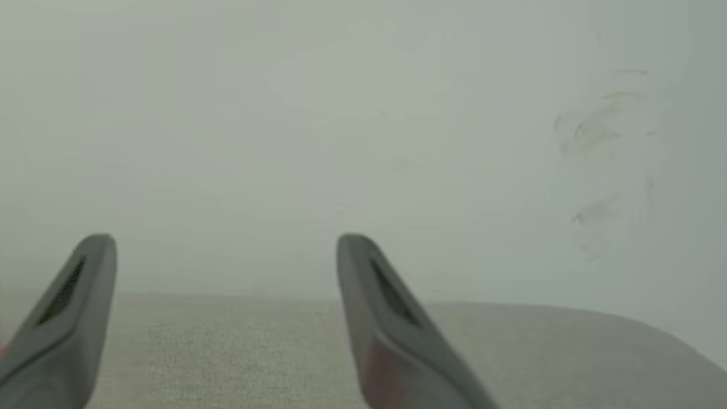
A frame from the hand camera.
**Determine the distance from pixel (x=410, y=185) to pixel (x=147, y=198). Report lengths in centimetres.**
28.1 centimetres

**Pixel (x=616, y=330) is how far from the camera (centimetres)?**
49.0 centimetres

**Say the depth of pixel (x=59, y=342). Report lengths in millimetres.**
74 millimetres

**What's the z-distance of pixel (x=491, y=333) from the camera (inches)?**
17.4 inches

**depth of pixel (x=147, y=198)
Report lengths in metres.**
0.570 metres

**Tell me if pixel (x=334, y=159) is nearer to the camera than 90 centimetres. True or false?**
true

